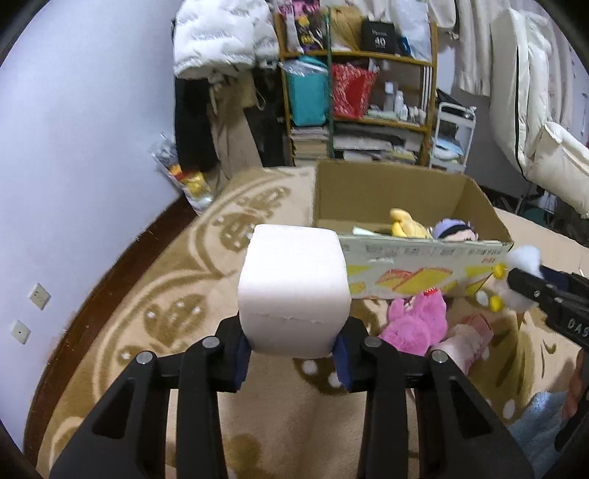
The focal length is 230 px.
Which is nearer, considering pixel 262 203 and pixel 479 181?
pixel 262 203

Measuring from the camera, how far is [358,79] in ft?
2.513

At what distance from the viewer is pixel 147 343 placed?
24.0cm

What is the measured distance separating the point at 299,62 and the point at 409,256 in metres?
0.964

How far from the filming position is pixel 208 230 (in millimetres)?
402

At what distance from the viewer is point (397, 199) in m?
0.313

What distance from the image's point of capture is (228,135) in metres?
0.971

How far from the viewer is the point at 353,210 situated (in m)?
0.341

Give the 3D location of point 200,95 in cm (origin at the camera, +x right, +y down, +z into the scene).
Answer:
(-38.4, -61.1, 76.3)

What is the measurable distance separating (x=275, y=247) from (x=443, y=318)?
0.726 ft

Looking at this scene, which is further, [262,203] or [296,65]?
[296,65]

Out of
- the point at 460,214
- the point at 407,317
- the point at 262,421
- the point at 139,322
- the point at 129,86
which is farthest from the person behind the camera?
the point at 129,86

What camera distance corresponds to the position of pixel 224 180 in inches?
43.30

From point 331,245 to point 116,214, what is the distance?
1.108m

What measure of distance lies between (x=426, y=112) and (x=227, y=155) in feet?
3.266

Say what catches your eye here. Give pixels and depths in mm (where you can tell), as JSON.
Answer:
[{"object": "purple wall", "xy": [74, 147]}, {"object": "cluttered shelf", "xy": [392, 56], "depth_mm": 648}, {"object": "open cardboard box", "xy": [405, 258], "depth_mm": 199}, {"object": "blue cloth", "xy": [534, 424]}, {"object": "pale pink roll-cake plush", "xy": [456, 350], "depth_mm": 176}]

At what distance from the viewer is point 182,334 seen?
24.3cm

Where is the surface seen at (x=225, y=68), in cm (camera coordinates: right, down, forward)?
(-25.4, -66.8, 67.0)
